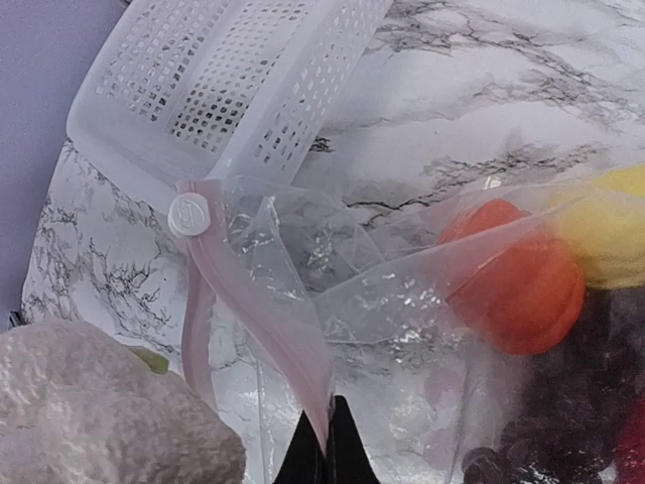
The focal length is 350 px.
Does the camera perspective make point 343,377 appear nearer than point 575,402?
No

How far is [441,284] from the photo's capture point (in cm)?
19.6

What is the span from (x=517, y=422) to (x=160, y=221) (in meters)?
0.35

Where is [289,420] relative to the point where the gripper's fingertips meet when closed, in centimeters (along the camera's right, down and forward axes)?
(-1.9, 8.1, 13.7)

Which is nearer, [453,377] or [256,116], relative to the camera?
[256,116]

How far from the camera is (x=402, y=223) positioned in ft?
0.73

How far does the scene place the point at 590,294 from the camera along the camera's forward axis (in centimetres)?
15.7

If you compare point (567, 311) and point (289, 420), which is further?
point (289, 420)

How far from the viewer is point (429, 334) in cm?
20.0

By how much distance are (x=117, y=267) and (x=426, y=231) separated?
1.076ft

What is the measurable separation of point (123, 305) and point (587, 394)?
41.5cm

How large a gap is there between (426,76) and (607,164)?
145 millimetres

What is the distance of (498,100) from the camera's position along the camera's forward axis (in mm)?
205

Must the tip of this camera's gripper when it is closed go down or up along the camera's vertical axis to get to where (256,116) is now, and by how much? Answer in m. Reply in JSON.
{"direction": "up", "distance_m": 0.109}

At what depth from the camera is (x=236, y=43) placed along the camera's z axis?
1.070 ft

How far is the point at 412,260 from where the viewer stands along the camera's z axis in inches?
8.22

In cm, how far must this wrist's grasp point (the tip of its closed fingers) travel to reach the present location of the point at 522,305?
11.3

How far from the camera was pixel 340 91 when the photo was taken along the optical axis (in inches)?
9.75

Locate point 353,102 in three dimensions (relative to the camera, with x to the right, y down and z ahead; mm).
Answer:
(30, -107, 255)

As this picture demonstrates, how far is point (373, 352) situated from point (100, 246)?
0.35m

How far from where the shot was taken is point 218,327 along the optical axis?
0.893ft

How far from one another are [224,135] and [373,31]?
16.1cm

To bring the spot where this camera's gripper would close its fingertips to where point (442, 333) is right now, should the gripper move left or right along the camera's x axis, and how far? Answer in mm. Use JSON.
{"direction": "right", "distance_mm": 77}

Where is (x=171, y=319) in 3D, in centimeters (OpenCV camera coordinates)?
(-13.1, 7.3, 29.7)

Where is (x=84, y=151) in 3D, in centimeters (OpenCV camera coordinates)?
(-18.7, -7.1, 23.4)

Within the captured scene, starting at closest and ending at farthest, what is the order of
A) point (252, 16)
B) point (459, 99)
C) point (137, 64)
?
point (459, 99)
point (137, 64)
point (252, 16)

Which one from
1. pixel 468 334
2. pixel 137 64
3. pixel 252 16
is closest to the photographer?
pixel 468 334
